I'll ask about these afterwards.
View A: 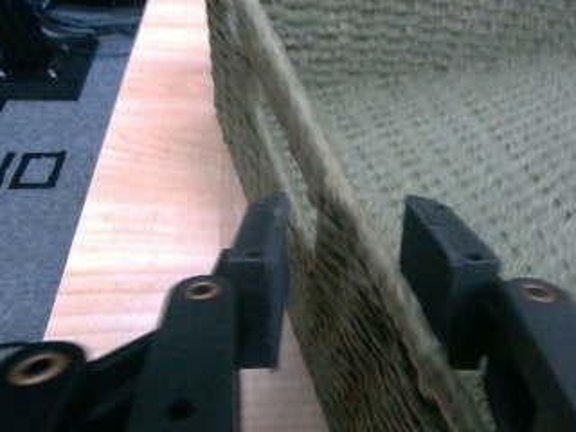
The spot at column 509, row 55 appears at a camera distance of 32.9 cm.
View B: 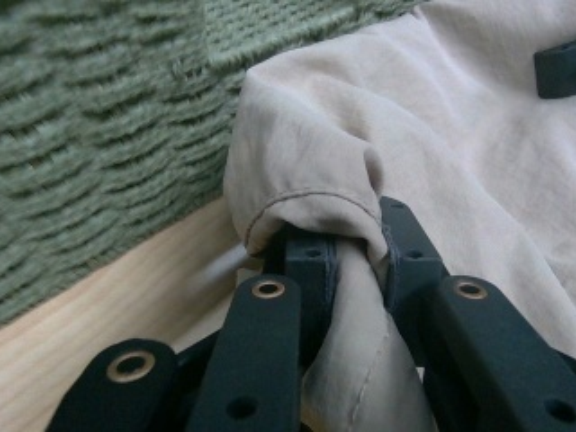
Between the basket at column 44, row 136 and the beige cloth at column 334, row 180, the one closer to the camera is the beige cloth.
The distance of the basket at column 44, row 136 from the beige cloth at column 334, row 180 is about 8.4 cm.
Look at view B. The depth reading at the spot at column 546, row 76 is 17.7 cm.
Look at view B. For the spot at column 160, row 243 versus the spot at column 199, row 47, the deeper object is the spot at column 160, row 243.
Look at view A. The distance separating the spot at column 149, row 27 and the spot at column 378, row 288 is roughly 34.0 cm.
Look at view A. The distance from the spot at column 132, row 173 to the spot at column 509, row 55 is 32.2 cm.
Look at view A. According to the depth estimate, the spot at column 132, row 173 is 24.5 cm from the camera.
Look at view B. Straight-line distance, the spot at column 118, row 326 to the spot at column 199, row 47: 10.6 cm.
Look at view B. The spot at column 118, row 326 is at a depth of 15.1 cm.
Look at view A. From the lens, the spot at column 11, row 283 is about 82.7 cm away.
